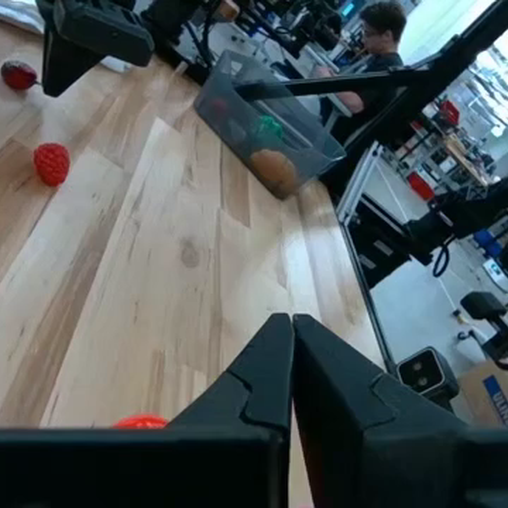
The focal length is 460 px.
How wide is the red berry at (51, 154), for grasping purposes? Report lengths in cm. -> 2.2 cm.
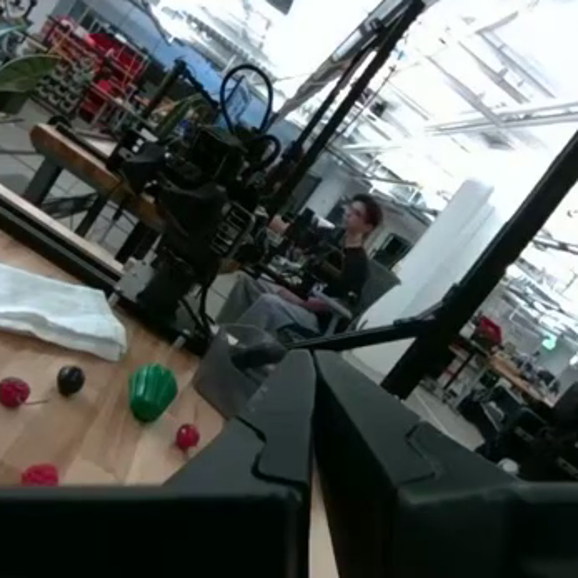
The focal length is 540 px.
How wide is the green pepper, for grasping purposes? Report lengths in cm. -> 4.9 cm.
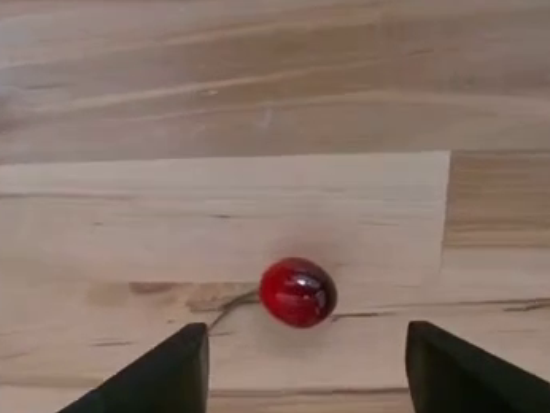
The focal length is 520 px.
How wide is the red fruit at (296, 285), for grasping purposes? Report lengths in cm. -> 2.3 cm.
